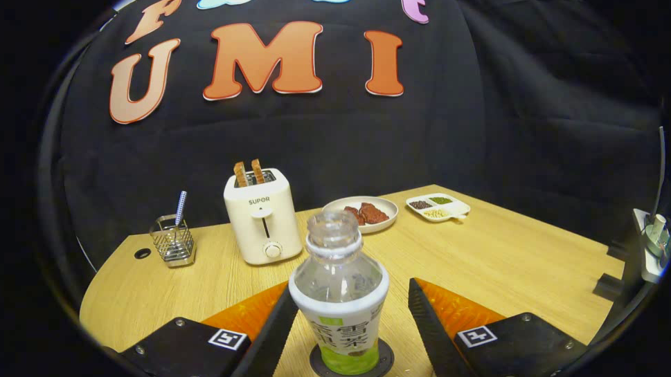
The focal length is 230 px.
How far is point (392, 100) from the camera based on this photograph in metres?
0.726

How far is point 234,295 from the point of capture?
295mm

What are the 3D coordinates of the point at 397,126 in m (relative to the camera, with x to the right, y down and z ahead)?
(0.219, -0.253, 0.760)

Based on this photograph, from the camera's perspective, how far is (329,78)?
2.050 feet

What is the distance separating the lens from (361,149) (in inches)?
28.59

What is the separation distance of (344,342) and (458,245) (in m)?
0.374

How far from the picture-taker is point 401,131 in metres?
0.771

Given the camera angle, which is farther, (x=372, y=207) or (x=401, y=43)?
(x=401, y=43)

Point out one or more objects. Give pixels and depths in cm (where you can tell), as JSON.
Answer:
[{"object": "divided dish", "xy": [437, 207], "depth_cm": 55.6}, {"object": "bottle", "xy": [339, 298], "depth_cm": 10.0}, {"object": "wire holder", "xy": [172, 240]}, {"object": "cream toaster", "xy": [262, 216], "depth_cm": 34.3}, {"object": "wooden table", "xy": [514, 263], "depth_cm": 31.0}]

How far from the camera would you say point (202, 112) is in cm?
51.5

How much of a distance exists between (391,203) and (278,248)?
316mm

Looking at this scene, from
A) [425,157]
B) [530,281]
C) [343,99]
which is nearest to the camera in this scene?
[530,281]

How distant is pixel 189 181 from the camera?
54.8 cm

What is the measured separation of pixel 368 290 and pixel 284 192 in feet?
0.951

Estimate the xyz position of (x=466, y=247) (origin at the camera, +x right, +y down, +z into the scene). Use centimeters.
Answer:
(26.1, 13.7, 38.8)

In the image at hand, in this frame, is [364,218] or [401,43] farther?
[401,43]

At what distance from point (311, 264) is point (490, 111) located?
1.265m

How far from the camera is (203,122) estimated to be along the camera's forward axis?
1.719ft
